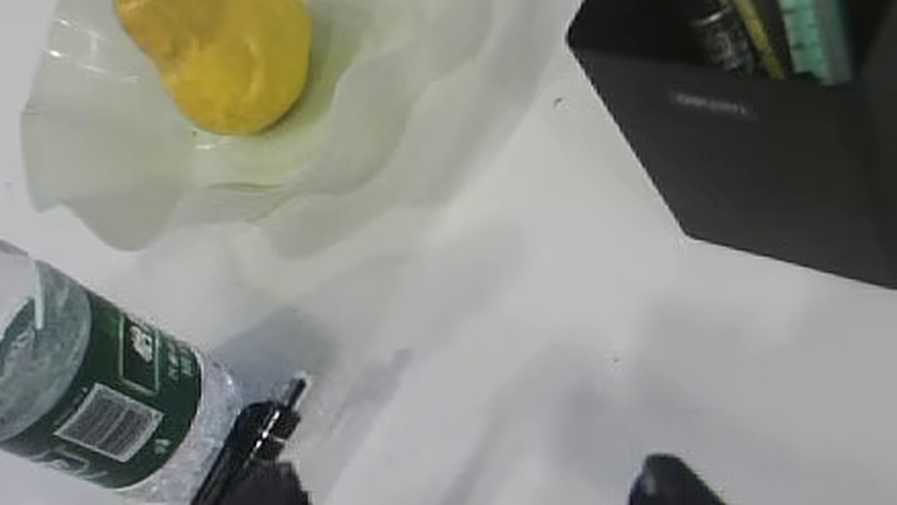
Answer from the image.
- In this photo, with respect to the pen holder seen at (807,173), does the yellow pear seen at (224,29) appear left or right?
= left
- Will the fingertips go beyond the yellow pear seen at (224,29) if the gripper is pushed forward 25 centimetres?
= nope
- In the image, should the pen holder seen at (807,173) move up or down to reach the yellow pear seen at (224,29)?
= up
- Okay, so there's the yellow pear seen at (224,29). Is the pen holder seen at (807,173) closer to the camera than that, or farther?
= closer
